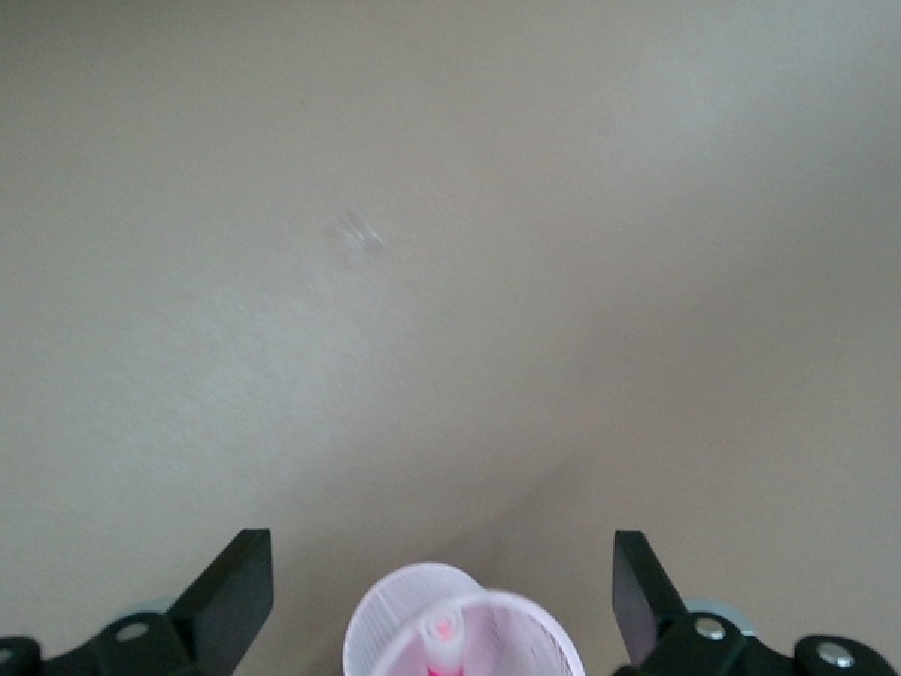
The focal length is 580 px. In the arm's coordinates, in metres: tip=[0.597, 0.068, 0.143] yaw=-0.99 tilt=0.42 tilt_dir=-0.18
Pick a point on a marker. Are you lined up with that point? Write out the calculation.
Marker: pixel (443, 637)
Where the gripper would land: (381, 500)
Error right in the image ≈ 0.019 m
Error up in the image ≈ -0.051 m
Image right, in the arm's axes = (cos(yaw), sin(yaw)) = (cos(-0.99), sin(-0.99)) = (0.549, -0.836)
Image up, in the arm's axes = (-sin(yaw), cos(yaw)) = (0.836, 0.549)
Move = error right × image right + error up × image up = 0.019 × (0.549, -0.836) + (-0.051) × (0.836, 0.549) = (-0.032, -0.044) m
New position = tip + move = (0.597, 0.068) + (-0.032, -0.044) = (0.565, 0.024) m
Distance to move = √((-0.032)² + (-0.044)²) = 0.054 m
Lined up (within 0.02 m)? 0.054 ≥ 0.02, so no
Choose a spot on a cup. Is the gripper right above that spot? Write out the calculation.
Cup: pixel (516, 649)
Where the gripper would land: (381, 500)
Error right in the image ≈ 0.048 m
Error up in the image ≈ -0.056 m
Image right, in the arm's axes = (cos(yaw), sin(yaw)) = (cos(-0.99), sin(-0.99)) = (0.549, -0.836)
Image up, in the arm's axes = (-sin(yaw), cos(yaw)) = (0.836, 0.549)
Move = error right × image right + error up × image up = 0.048 × (0.549, -0.836) + (-0.056) × (0.836, 0.549) = (-0.020, -0.071) m
New position = tip + move = (0.597, 0.068) + (-0.020, -0.071) = (0.577, -0.003) m
Distance to move = √((-0.020)² + (-0.071)²) = 0.074 m
Lined up (within 0.02 m)? 0.074 ≥ 0.02, so no
